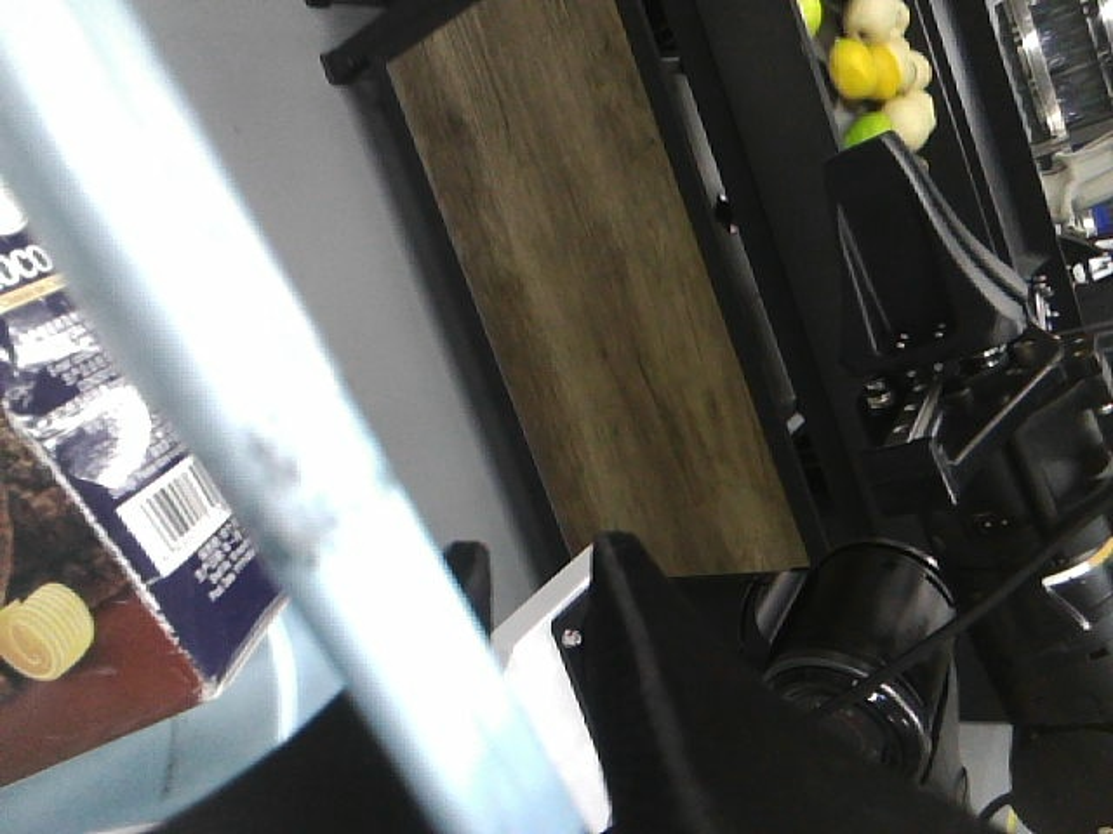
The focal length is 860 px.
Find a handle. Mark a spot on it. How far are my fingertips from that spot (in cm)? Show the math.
Where the fingertips would meet: at (536, 591), depth ≈ 12.0 cm
Handle: at (263, 452), depth ≈ 5.3 cm
Ahead = object depth − fingertip depth = 5.3 − 12.0 = -6.7 cm
Right of the fingertips ≈ -1.7 cm
Down from the fingertips ≈ -2.5 cm
Distance = √(ahead² + right² + down²) = √((-6.7)² + (-1.7)² + (-2.5)²) = 7.4 cm
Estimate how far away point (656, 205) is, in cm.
110.2
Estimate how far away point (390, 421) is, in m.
1.30
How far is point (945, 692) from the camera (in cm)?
33.5
